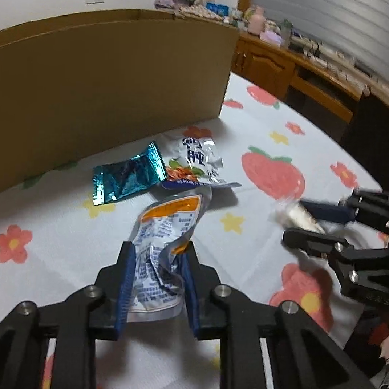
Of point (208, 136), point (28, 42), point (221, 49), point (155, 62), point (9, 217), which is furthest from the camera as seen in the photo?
point (208, 136)

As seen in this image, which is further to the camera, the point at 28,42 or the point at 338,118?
the point at 338,118

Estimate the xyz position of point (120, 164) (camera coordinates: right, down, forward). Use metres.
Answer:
(-0.058, -0.024, 0.169)

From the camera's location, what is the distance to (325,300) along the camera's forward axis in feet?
0.469

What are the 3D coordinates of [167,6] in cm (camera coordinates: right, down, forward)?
(-16.1, -172.5, 150.5)

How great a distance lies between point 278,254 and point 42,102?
21.2 centimetres

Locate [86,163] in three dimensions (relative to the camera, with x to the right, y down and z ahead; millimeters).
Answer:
(-98, -29, 186)

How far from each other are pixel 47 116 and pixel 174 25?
126 millimetres

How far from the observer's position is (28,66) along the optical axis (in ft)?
0.314

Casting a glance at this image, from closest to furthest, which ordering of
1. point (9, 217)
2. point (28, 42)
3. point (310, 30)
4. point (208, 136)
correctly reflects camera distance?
1. point (28, 42)
2. point (9, 217)
3. point (208, 136)
4. point (310, 30)

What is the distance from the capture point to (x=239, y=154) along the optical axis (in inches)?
9.37

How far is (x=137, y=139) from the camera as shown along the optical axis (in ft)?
0.718

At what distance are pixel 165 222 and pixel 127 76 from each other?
12.4cm

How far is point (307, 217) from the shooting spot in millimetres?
176

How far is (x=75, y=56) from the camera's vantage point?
0.115 m

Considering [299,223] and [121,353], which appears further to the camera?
[299,223]

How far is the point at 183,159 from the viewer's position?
189mm

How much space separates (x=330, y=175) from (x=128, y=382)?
0.986 feet

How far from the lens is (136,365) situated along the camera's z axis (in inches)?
3.76

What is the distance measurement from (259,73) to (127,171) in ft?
4.679

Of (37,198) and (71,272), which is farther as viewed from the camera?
(37,198)

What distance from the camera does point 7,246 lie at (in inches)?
4.60

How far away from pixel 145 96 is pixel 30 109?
0.332 feet
